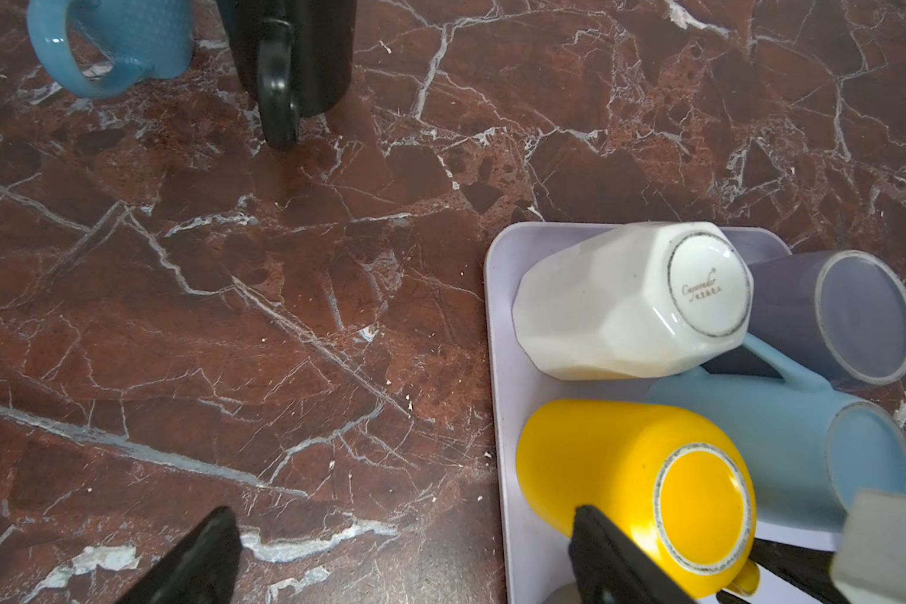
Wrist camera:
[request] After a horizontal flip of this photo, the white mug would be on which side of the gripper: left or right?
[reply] left
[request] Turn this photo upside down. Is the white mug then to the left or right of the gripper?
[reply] left
